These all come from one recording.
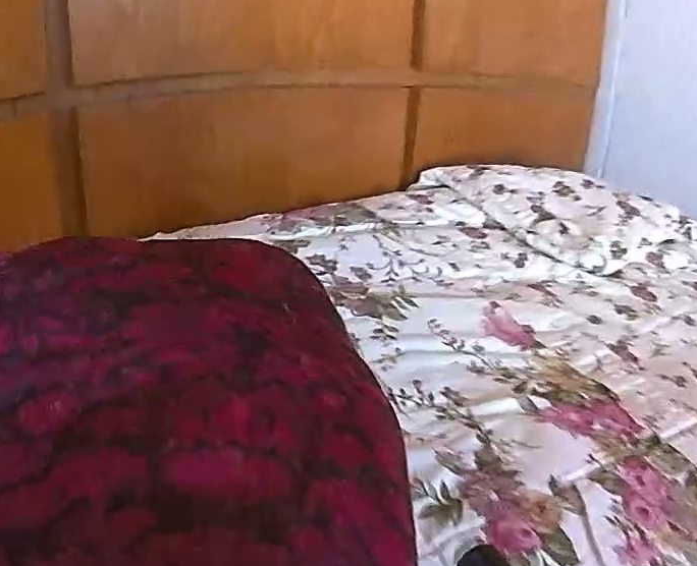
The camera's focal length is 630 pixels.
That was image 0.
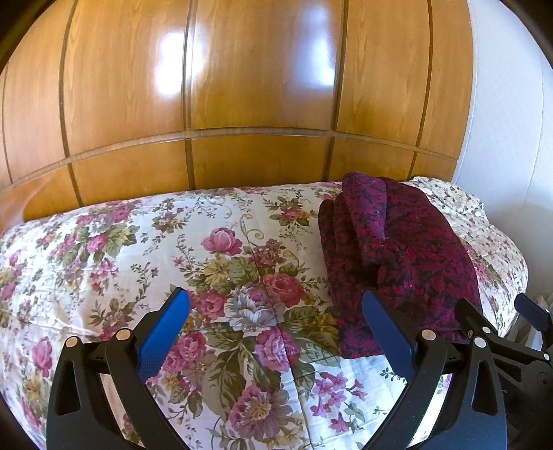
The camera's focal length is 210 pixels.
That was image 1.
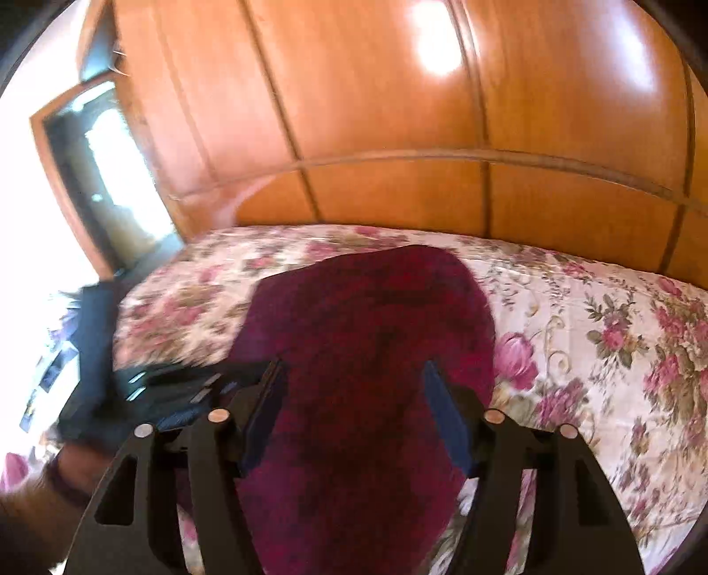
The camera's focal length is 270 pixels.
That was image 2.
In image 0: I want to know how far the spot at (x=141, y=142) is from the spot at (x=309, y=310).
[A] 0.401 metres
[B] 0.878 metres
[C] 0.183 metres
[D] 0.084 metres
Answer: [A]
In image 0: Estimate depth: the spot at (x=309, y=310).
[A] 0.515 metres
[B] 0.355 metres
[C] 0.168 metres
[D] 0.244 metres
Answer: [D]
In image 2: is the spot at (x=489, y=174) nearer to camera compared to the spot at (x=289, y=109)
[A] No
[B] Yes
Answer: [B]
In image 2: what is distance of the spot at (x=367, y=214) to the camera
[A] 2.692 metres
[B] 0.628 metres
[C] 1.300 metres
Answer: [B]
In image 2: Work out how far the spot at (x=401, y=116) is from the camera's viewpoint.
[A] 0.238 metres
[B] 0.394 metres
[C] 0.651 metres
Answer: [B]
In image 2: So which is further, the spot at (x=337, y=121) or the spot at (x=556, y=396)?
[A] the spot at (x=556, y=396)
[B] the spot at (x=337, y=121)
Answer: [B]
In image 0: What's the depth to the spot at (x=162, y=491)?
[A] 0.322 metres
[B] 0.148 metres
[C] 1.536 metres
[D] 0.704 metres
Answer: [B]
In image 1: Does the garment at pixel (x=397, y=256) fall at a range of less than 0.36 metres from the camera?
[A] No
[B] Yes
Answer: [B]
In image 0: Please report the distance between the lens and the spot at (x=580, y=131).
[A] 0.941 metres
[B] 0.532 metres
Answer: [A]
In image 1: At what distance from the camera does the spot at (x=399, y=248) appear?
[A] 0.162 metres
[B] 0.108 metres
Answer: [A]
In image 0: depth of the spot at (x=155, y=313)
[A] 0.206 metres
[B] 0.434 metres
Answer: [A]
